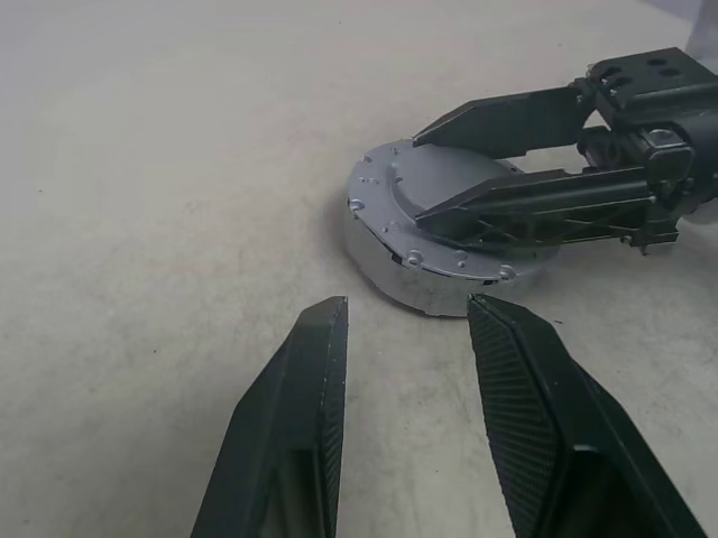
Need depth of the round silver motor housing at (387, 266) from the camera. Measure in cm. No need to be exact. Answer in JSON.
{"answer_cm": 16}
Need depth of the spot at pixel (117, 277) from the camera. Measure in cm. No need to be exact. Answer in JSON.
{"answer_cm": 16}
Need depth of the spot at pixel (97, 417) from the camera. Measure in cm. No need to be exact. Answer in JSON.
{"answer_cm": 13}
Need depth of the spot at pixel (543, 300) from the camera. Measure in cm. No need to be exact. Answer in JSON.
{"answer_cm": 19}
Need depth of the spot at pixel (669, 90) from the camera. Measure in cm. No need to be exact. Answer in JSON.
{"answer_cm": 14}
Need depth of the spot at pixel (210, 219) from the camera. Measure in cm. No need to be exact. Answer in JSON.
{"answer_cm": 19}
